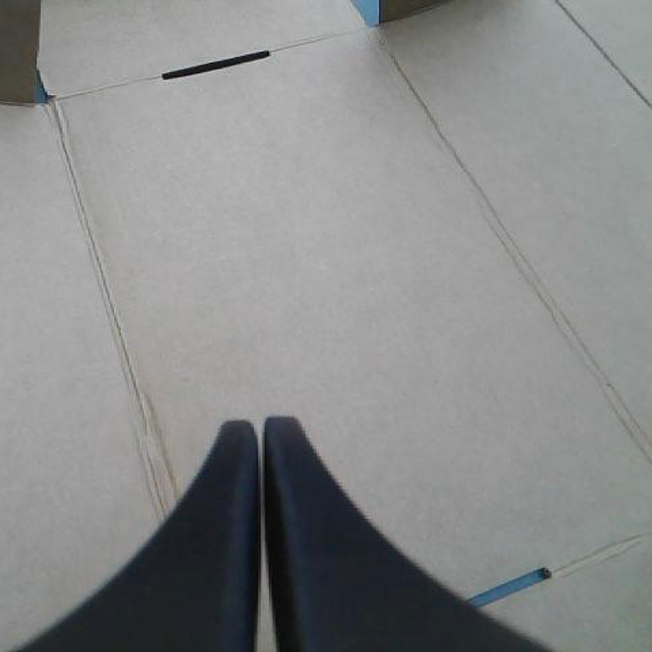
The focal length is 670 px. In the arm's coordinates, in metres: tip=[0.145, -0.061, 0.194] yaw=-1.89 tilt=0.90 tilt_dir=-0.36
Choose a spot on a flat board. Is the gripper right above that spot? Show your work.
Flat board: pixel (300, 245)
Going straight down, the gripper lands at: (241, 597)
Error right in the image ≈ 0.035 m
Error up in the image ≈ 0.178 m
Image right, in the arm's axes = (cos(yaw), sin(yaw)) = (cos(-1.89), sin(-1.89)) = (-0.314, -0.949)
Image up, in the arm's axes = (-sin(yaw), cos(yaw)) = (0.949, -0.314)
Move = error right × image right + error up × image up = 0.035 × (-0.314, -0.949) + 0.178 × (0.949, -0.314) = (0.158, -0.089) m
New position = tip + move = (0.145, -0.061) + (0.158, -0.089) = (0.303, -0.150) m
Length of the move = √(0.158² + (-0.089)²) = 0.181 m
Lined up (within 0.02 m)? 0.181 ≥ 0.02, so no
